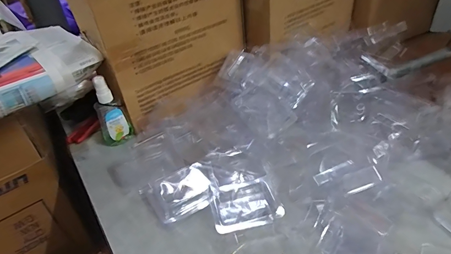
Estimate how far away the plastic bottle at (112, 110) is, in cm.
55.1
